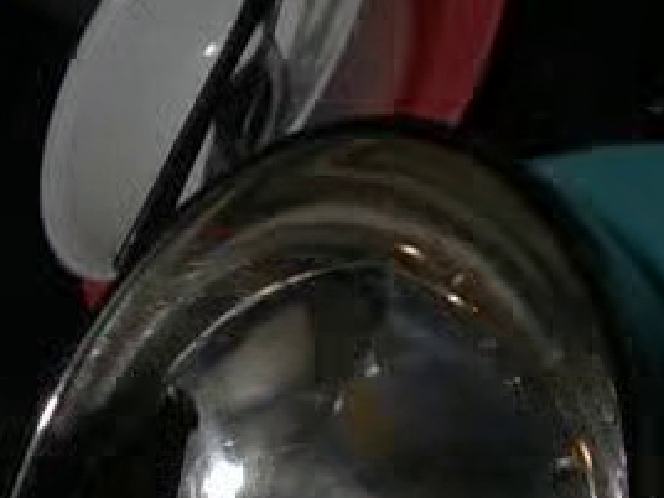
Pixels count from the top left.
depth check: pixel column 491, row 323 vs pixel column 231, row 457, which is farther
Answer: pixel column 231, row 457
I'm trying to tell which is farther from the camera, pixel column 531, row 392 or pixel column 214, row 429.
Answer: pixel column 214, row 429
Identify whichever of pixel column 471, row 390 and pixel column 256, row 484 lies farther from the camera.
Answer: pixel column 256, row 484
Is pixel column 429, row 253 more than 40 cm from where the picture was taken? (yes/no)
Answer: no
